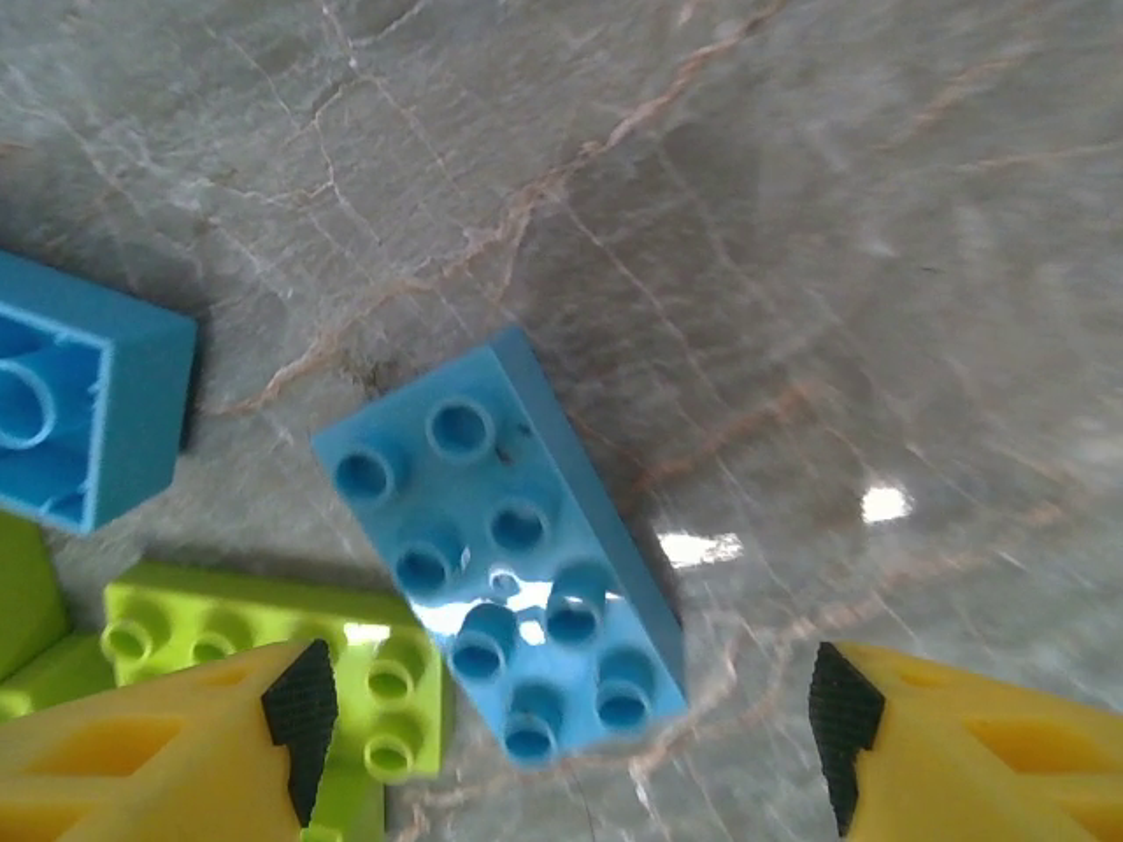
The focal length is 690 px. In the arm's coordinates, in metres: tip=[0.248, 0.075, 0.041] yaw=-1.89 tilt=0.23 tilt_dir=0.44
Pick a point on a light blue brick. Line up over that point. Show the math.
Light blue brick: pixel (499, 562)
Where the gripper would land: (579, 642)
Offset right in the picture ≈ -0.012 m
Offset up in the picture ≈ 0.011 m
Picture right, in the arm's axes = (cos(yaw), sin(yaw)) = (cos(-1.89), sin(-1.89)) = (-0.314, -0.949)
Picture up, in the arm's axes = (-sin(yaw), cos(yaw)) = (0.949, -0.314)
Move = offset right × picture right + offset up × picture up = -0.012 × (-0.314, -0.949) + 0.011 × (0.949, -0.314) = (0.014, 0.008) m
New position = tip + move = (0.248, 0.075) + (0.014, 0.008) = (0.262, 0.083) m
Length of the move = √(0.014² + 0.008²) = 0.016 m
Lined up before the move (within 0.02 m)? 0.016 < 0.02, so yes
